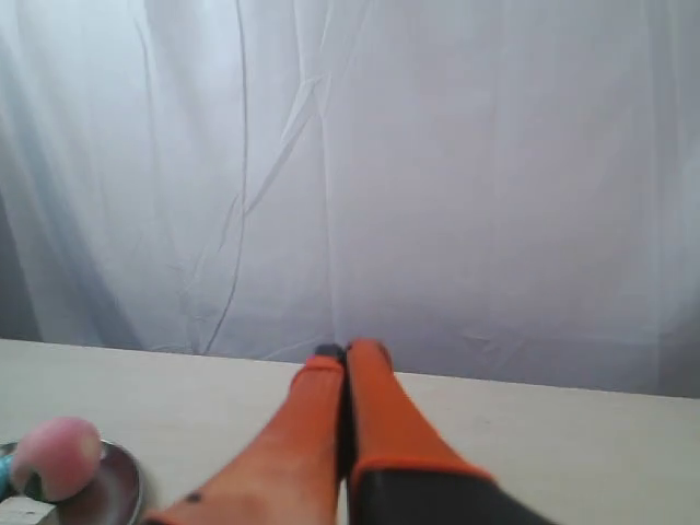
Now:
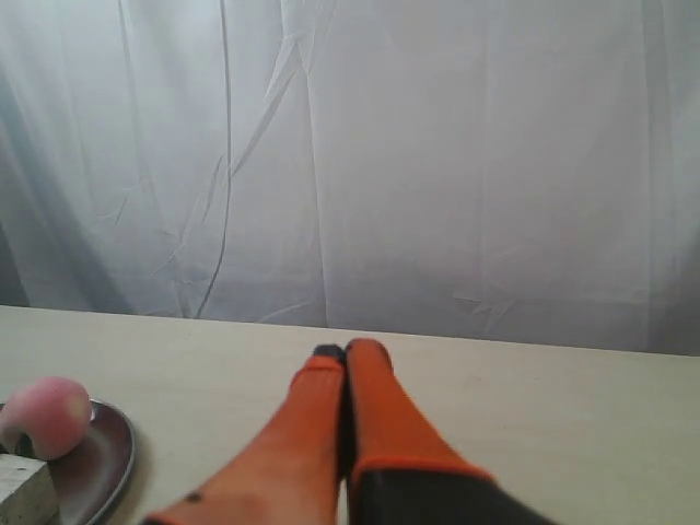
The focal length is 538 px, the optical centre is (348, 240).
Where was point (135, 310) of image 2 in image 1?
[145, 345]
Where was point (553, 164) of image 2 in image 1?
[562, 207]
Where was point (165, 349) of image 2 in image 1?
[175, 386]
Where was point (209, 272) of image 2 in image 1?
[220, 308]
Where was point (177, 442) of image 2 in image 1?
[185, 484]
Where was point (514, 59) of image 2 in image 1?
[522, 106]
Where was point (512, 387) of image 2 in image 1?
[522, 433]
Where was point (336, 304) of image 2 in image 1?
[345, 342]
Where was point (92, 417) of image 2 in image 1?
[102, 457]
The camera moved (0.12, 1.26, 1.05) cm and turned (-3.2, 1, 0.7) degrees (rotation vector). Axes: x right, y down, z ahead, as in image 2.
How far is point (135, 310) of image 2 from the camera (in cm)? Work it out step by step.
Same point in image 1: (145, 345)
Lens distortion: small
Corrected for the turn = (145, 345) rotated by (3.2, -1, -0.7) degrees = (137, 317)
Parallax in y = 317 - 310 = 7 px, too small to triangulate
Depth by eye ≈ 104.4 cm
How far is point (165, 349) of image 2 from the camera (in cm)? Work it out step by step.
Same point in image 1: (175, 386)
Lens distortion: small
Corrected for the turn = (175, 386) rotated by (3.2, -1, -0.7) degrees = (169, 357)
Parallax in y = 357 - 349 = 8 px, too small to triangulate
Depth by eye ≈ 73.2 cm
